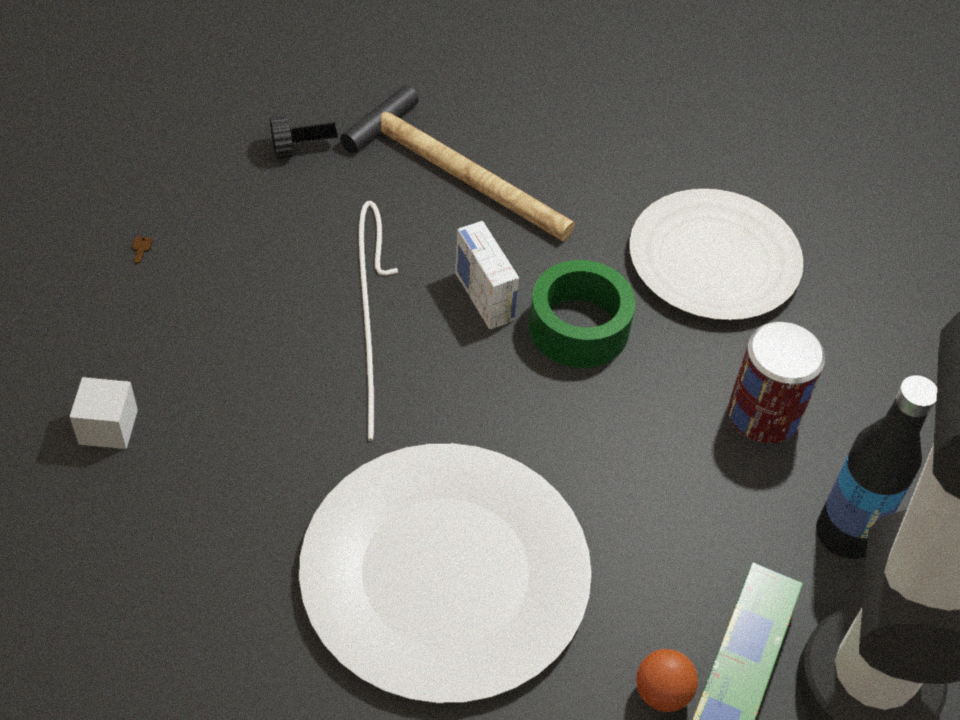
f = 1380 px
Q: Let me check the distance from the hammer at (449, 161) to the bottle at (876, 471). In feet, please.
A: Approximately 2.0 feet.
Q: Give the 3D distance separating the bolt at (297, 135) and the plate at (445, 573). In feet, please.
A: Approximately 1.9 feet.
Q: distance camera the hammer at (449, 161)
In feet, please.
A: Approximately 5.2 feet.
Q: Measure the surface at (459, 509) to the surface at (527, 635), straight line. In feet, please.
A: Approximately 0.5 feet.
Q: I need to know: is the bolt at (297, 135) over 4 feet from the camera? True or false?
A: True.
